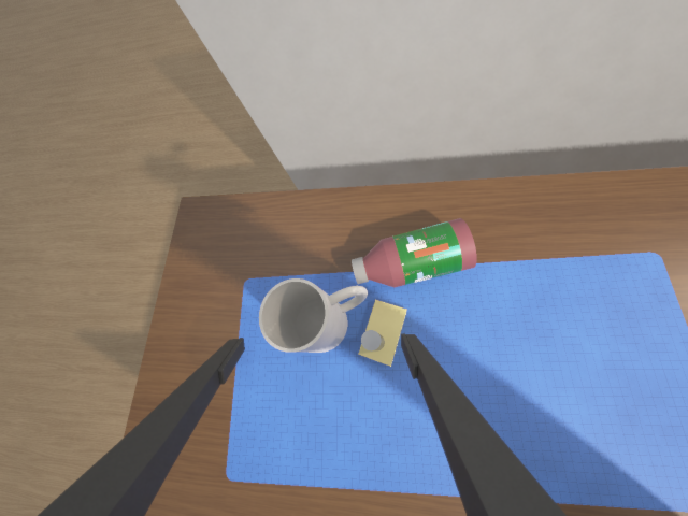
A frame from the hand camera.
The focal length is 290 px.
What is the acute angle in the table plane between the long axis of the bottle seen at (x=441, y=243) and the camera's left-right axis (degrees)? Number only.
12
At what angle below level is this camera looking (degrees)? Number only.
69
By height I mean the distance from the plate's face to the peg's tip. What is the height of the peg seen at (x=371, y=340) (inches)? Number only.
2.3
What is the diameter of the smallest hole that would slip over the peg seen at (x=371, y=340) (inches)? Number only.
0.8
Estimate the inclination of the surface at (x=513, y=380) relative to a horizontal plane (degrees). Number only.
0
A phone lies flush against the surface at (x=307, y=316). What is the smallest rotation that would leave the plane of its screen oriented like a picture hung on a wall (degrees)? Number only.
90
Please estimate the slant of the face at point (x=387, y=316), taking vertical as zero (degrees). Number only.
90
